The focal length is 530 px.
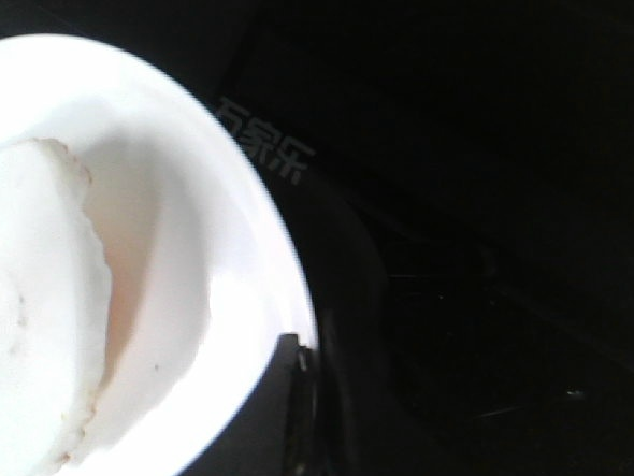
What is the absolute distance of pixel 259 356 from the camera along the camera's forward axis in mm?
127

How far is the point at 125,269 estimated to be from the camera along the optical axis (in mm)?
141

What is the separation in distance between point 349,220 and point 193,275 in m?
0.07

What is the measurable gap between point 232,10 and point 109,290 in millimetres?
122

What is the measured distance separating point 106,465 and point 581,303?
0.15 meters

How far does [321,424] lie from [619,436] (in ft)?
0.42

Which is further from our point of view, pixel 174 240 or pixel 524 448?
pixel 524 448

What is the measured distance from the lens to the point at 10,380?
5.49 inches

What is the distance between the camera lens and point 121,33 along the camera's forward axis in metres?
0.21

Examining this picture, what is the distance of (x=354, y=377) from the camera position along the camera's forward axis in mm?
91

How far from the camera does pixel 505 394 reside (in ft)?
0.58

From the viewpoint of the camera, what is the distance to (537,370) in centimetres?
17.5

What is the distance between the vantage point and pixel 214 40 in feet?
0.67

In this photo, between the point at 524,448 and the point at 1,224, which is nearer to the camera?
the point at 1,224

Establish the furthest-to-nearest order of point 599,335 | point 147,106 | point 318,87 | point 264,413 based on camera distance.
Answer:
point 318,87 → point 599,335 → point 147,106 → point 264,413

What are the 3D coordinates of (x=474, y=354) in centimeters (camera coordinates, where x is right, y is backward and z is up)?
(5.2, -17.9, -3.9)

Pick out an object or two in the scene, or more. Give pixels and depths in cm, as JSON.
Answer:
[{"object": "plate", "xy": [202, 304], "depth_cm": 13.4}, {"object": "egg", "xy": [18, 326], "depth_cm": 13.9}]

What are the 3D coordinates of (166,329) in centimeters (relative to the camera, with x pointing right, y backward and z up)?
(-3.9, -13.7, -2.4)
